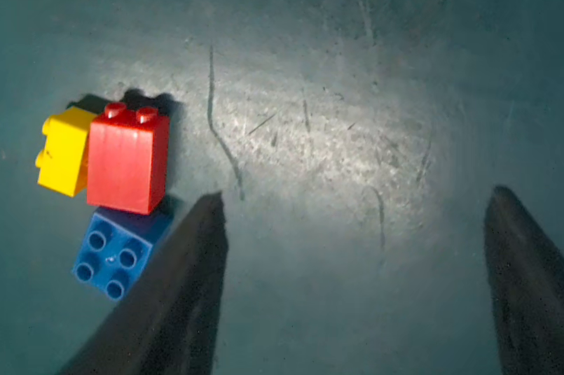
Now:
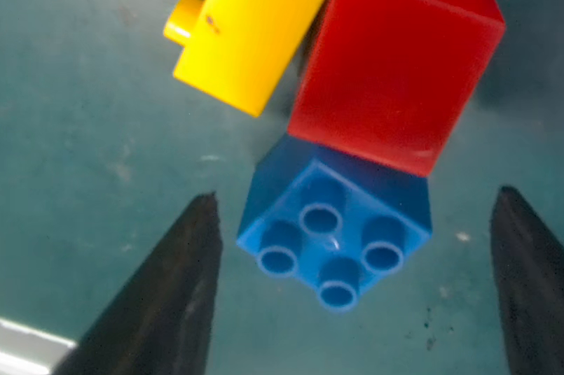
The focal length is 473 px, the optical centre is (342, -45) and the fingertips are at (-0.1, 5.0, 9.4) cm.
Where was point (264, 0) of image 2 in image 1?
[66, 139]
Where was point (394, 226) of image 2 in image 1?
[136, 243]
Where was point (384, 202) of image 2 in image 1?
[130, 231]
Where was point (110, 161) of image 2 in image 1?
[26, 255]
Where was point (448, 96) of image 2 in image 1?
[145, 170]
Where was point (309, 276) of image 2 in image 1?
[100, 280]
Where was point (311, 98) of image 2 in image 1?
[92, 182]
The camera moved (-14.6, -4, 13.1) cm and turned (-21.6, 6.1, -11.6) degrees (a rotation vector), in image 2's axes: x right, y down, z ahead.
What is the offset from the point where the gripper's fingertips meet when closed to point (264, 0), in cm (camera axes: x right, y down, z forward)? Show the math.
Same point in image 1: (66, 139)
Lens distortion: small
Without the rotation = (66, 139) rotated by (21.6, -6.1, 11.6) degrees = (-4, -105)
Shift in x = -4 - 264 = -268 px
Pixels from centre = -4 - 342 = -346 px
Depth = (focal length * move right - pixels from centre * move ahead) / shift = (473 * (-14.6) - (-346) * 13.1) / (-268) = (-6905.8 - (-4532.6)) / (-268) = -2373.2 / (-268) = 8.9 cm
Right of the camera = (x - centre x) * depth / focal length = (264 - 342) * 8.9 / 473 = -1.5 cm
Down from the camera = (y - centre y) * depth / focal length = (0 - (-45)) * 8.9 / 473 = 0.8 cm
Offset = (right, down, depth) - fingertips = (-1.5, 0.8, 8.9) - (-0.1, 5.0, 9.4) = (-1.4, -4.2, -0.5) cm
Between the fingers? no
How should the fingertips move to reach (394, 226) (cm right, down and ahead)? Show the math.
Same point in image 1: (136, 243)
Lens distortion: small
Without the rotation = (136, 243) rotated by (21.6, -6.1, 11.6) degrees = (70, 0)
Shift in x = 70 - 394 = -324 px
Pixels from centre = 70 - 342 = -272 px
Depth = (focal length * move right - pixels from centre * move ahead) / shift = (473 * (-14.6) - (-272) * 13.1) / (-324) = (-6905.8 - (-3563.2)) / (-324) = -3342.6 / (-324) = 10.3 cm
Right of the camera ≈ 1.1 cm
Down from the camera ≈ 5.6 cm
Offset = (right, down, depth) - fingertips = (1.1, 5.6, 10.3) - (-0.1, 5.0, 9.4) = (1.2, 0.6, 0.9) cm
Between the fingers? maybe
